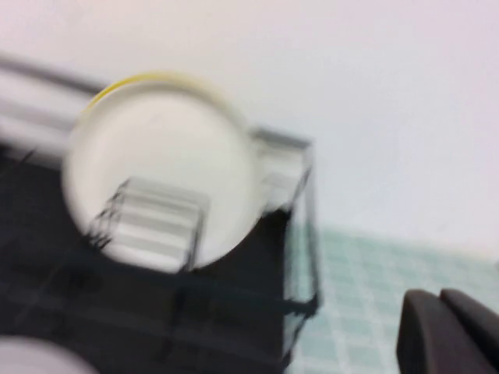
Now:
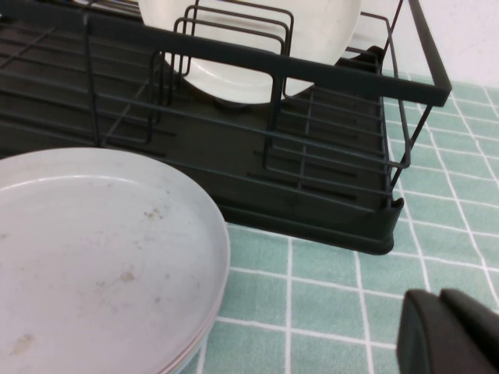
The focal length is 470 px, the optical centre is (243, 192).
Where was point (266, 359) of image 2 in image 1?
out of view
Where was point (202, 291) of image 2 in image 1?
out of view
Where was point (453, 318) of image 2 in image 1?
on the gripper
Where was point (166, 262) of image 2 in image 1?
out of view
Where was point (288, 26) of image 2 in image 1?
[202, 207]
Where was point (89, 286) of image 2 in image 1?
out of view
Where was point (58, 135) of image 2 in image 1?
out of view
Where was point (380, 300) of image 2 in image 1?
out of view
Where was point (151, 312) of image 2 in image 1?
out of view
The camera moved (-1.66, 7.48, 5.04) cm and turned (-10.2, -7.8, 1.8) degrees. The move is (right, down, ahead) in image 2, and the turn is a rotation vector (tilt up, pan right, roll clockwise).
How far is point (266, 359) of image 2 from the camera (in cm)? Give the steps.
In image 1: out of view, so can't triangulate
Depth by eye ~ 27.0 cm
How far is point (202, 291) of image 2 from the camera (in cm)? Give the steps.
In image 1: out of view, so can't triangulate
Depth by eye ~ 27.4 cm
